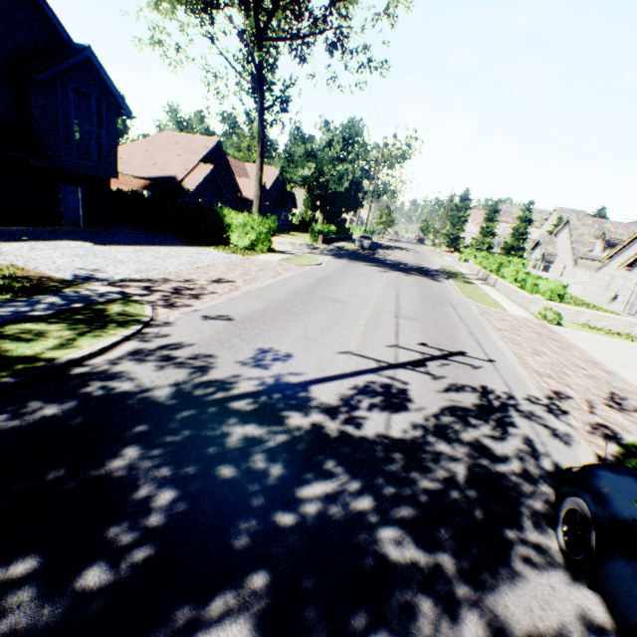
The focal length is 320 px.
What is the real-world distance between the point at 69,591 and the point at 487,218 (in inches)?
2757

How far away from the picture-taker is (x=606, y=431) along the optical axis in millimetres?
6418

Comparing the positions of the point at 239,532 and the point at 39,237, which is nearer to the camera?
the point at 239,532

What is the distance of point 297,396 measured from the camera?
5762mm

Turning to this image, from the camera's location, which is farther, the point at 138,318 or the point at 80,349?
the point at 138,318

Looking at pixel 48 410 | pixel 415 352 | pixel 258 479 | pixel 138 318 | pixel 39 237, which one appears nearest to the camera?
pixel 258 479

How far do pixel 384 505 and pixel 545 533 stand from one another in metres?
2.00

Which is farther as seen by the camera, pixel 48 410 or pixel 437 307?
pixel 437 307

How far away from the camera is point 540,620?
2.96m

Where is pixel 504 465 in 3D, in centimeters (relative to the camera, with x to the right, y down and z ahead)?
(288, 227, 493)

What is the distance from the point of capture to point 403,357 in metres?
8.33

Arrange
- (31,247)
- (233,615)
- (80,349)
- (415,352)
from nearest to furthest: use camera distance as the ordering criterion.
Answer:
(233,615) → (80,349) → (415,352) → (31,247)

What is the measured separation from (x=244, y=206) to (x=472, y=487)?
117ft

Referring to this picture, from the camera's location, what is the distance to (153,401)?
4.96 meters

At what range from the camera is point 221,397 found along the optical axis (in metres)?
5.36

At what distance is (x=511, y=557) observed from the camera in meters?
3.50

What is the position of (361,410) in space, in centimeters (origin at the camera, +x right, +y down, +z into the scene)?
(77, 165, 570)

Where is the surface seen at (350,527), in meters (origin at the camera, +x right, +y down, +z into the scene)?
(0.36, 2.30, 3.51)

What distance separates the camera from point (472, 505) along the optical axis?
4.10 meters

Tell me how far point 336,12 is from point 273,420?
56.6 ft

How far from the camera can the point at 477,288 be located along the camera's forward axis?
2252cm

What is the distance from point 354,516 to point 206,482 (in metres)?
1.77

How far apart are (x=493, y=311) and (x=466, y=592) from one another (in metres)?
15.3
